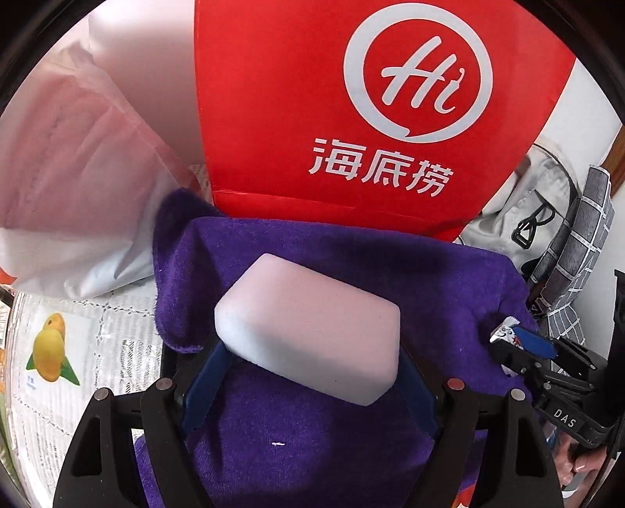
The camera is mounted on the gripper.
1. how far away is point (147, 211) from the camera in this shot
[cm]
~13.3 centimetres.
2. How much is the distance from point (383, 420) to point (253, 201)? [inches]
~7.1 inches.
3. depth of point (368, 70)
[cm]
~8.0 centimetres.
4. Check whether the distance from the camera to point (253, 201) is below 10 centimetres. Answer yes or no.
No.
